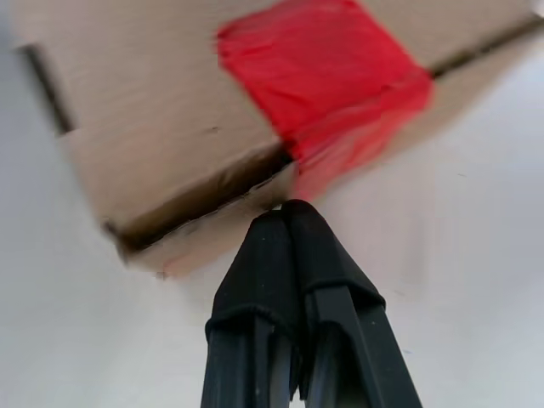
[request] Does the gap between the lens and the red tape seen at column 324, row 71 exceed 0.035 meters? (Y/N)
[reply] Y
[request] Looking at this photo, what's the depth of pixel column 143, row 134? A rough figure will do.
[reply] 0.07 meters
[request] Estimate the real-world distance between the red tape seen at column 324, row 71 and pixel column 257, row 108. A rough figure will do.
[reply] 0.02 meters
